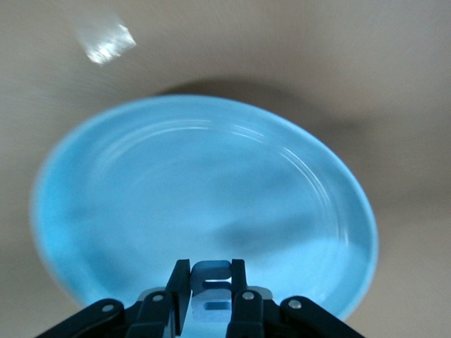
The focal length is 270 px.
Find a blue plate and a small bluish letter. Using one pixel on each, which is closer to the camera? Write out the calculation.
Blue plate: at (106, 211), depth ≈ 17.5 cm
Small bluish letter: at (211, 280), depth ≈ 14.6 cm
Depths: 14.6 < 17.5
Closer to the camera: small bluish letter
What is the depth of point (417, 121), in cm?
14.1
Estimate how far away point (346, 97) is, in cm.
13.8
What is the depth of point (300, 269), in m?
0.188
